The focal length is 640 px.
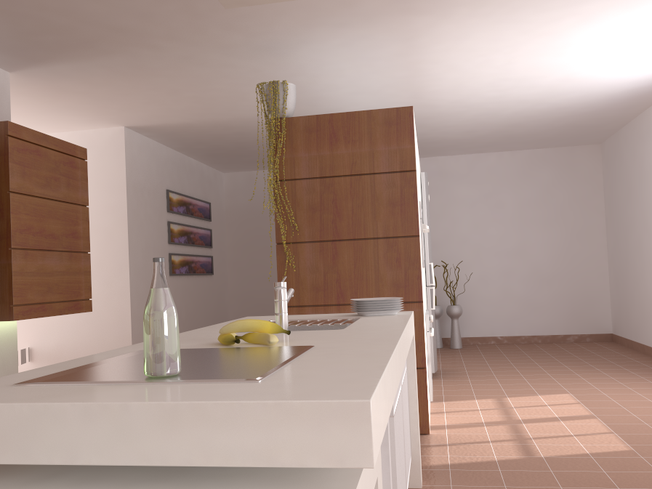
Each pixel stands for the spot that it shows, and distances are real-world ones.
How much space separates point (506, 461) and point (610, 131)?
17.8 ft

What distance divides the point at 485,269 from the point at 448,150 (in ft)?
5.35

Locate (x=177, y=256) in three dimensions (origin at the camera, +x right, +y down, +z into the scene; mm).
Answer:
(-1675, 140, 7237)

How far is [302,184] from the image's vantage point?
407 cm

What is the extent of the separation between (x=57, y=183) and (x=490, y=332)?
5907 mm

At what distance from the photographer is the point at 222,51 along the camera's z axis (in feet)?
14.0

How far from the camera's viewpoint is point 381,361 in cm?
135

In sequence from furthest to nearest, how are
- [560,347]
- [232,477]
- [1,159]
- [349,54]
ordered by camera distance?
[560,347], [349,54], [1,159], [232,477]

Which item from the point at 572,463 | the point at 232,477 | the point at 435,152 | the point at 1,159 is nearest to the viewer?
the point at 232,477

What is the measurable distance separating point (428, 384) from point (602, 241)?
4849 mm

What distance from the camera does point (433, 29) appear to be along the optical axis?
4.08 metres

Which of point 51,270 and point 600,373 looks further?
point 600,373

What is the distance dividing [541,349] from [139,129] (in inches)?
203

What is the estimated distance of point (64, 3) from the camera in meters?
3.42

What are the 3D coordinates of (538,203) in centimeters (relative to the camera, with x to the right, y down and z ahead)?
(273, -52, 839)

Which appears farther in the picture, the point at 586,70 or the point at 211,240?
the point at 211,240

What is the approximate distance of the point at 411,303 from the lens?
3.93 meters

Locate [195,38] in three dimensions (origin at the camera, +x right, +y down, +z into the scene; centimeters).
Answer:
(-82, -128, 402)

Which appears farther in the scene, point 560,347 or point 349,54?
point 560,347

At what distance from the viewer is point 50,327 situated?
6.18 meters

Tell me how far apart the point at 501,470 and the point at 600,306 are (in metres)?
5.71

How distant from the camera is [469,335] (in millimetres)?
8457

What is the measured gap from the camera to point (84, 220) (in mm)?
4627
